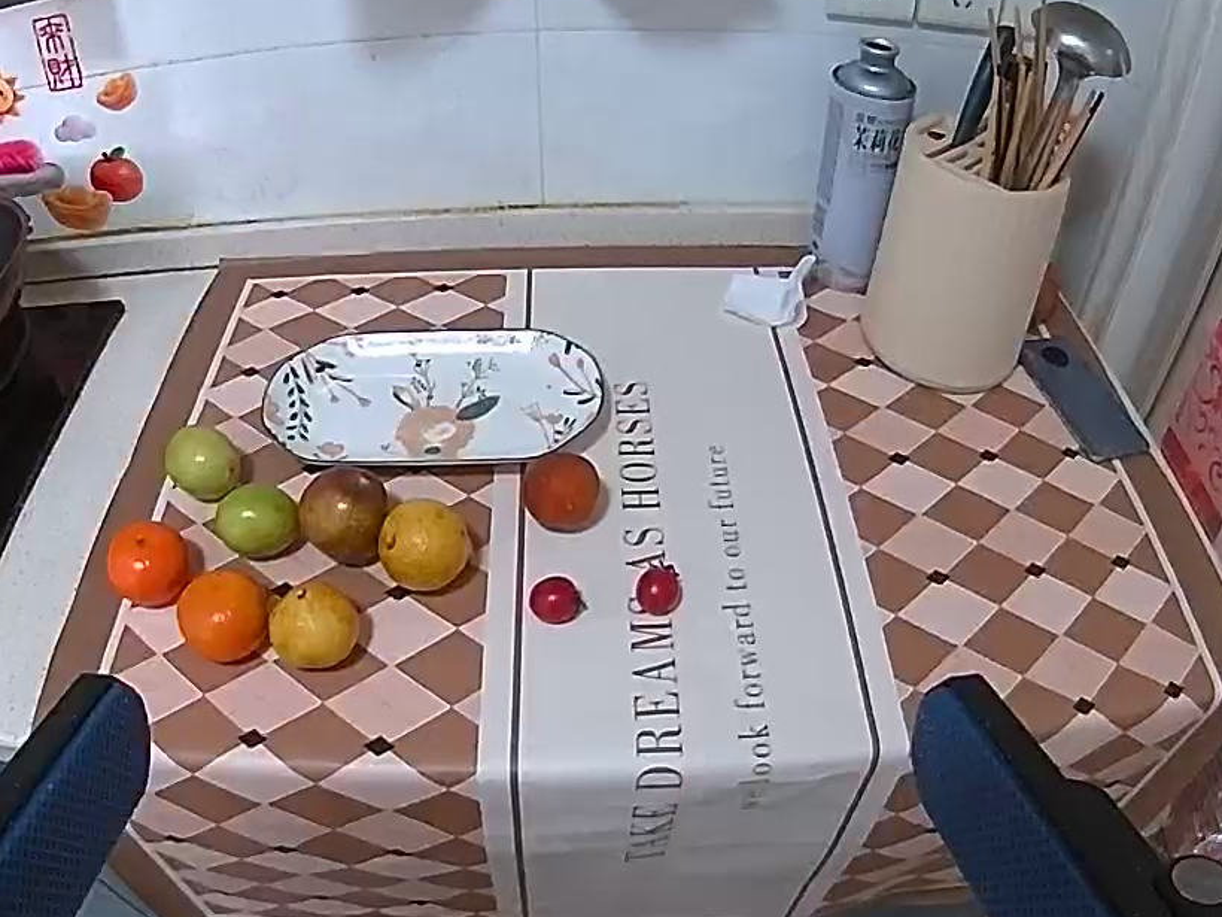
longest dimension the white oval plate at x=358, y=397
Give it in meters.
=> 0.275 m.
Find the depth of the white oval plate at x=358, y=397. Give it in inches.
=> 29.8 in.
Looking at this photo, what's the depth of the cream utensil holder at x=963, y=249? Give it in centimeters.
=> 65.9 cm.
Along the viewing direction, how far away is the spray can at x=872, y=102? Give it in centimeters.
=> 72.3 cm.
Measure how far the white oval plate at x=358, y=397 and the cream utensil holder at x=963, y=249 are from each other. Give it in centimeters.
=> 50.6 cm.
